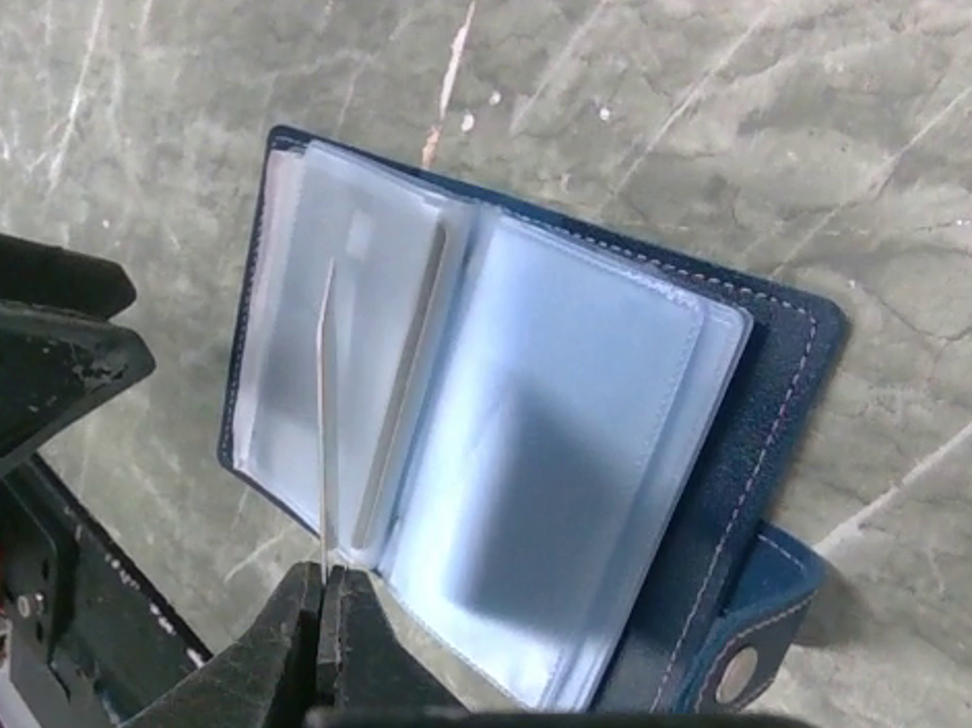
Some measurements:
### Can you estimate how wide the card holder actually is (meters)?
about 0.099 m

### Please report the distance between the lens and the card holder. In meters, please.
about 0.175 m

